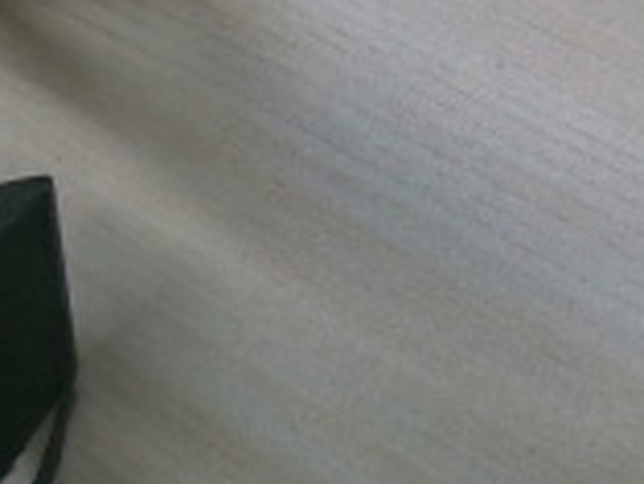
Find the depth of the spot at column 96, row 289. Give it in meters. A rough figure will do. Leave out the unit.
0.10
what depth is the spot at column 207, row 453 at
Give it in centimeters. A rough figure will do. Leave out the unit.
10
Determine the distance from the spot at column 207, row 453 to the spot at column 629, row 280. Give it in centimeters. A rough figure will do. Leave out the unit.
5
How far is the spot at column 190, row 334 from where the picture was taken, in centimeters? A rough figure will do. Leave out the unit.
10
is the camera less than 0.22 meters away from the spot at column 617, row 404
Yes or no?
yes
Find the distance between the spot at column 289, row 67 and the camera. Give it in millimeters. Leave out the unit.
114
